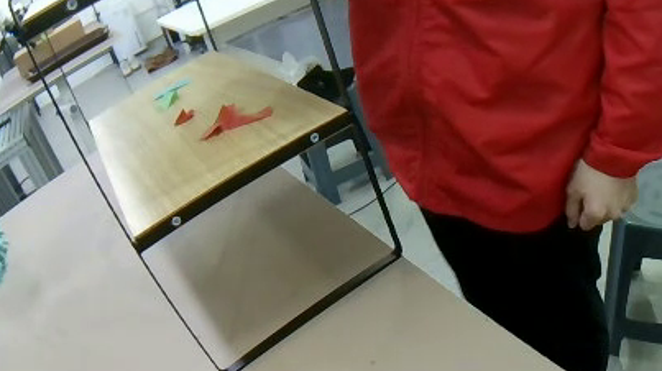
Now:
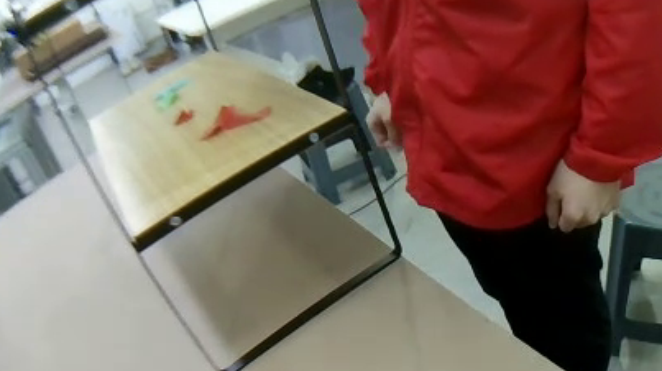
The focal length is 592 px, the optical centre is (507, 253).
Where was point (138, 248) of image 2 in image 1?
[139, 249]
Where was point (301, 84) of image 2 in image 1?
[301, 84]
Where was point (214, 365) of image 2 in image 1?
[215, 365]
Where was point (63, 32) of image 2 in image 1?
[63, 32]
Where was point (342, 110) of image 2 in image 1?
[343, 111]
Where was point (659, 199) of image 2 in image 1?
[659, 199]
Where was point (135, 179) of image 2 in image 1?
[136, 179]
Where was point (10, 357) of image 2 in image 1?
[11, 356]
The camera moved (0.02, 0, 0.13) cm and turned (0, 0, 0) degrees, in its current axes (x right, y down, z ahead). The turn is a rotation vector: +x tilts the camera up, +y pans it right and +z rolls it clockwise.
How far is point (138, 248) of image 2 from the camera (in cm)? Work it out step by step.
Same point in image 1: (139, 249)
Lens distortion: too large to triangulate
Depth by eye: about 38.1 cm
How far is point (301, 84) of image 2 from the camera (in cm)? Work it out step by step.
Same point in image 1: (301, 84)
Lens distortion: too large to triangulate
Depth by eye: about 205.6 cm
